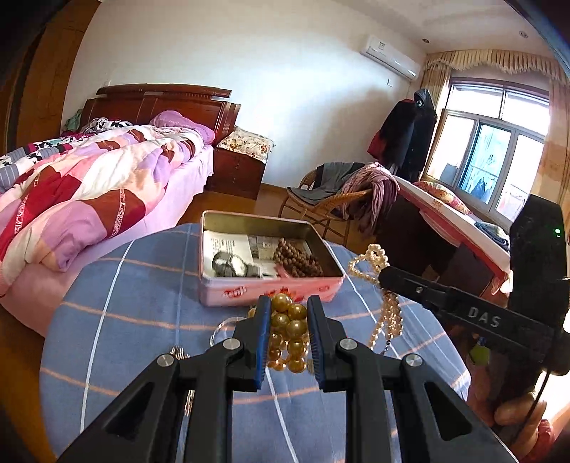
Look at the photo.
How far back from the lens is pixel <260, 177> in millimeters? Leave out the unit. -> 2122
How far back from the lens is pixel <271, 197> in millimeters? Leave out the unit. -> 2430
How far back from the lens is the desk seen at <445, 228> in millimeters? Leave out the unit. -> 1062
